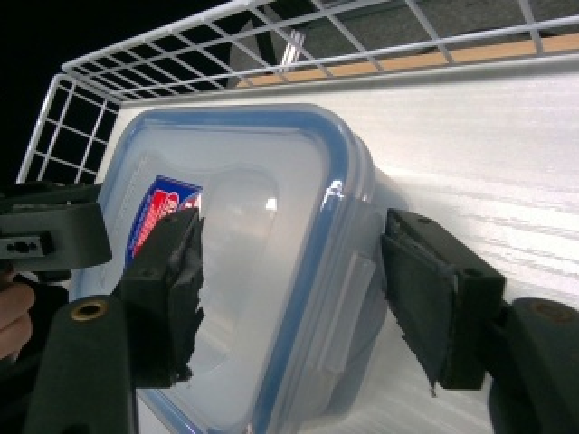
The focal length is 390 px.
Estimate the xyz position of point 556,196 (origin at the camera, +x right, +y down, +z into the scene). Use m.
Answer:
(0.109, -0.008, 0.168)

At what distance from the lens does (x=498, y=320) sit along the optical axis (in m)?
0.073

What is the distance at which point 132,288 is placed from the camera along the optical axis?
0.066 meters

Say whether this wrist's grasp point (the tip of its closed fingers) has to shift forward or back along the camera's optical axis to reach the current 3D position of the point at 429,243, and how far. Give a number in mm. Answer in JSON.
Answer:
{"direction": "back", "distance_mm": 29}

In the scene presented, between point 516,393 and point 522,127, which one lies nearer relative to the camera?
point 516,393

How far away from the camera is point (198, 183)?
12.2 centimetres

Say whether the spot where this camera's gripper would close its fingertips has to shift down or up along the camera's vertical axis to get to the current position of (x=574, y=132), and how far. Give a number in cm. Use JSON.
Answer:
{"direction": "up", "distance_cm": 4.3}

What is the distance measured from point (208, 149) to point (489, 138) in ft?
0.452

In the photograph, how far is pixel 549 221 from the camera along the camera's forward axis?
168mm

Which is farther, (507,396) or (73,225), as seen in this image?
(73,225)

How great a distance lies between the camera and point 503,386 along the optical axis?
0.068 meters

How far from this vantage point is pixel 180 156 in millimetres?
136

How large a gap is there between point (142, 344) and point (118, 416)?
2.3 centimetres

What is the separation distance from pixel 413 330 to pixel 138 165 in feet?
0.403

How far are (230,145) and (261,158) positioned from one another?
1.7 centimetres

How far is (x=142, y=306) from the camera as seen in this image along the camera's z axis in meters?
0.067

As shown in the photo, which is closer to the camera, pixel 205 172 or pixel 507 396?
pixel 507 396

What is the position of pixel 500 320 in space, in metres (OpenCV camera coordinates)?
(0.037, 0.019, 0.073)

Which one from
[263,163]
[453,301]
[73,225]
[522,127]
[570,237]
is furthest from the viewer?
[522,127]

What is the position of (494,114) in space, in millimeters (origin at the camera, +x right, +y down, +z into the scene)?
(96, -48, 192)

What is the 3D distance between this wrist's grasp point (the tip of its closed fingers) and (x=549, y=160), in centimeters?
12.9

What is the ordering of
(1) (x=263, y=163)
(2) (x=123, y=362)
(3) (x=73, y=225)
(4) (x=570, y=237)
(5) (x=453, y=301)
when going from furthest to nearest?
(4) (x=570, y=237) > (3) (x=73, y=225) > (1) (x=263, y=163) > (5) (x=453, y=301) > (2) (x=123, y=362)

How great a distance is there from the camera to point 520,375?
0.210 feet

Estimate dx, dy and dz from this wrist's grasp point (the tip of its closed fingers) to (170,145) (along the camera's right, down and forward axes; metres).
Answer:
(-0.044, -0.035, 0.030)

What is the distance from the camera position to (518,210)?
0.577ft
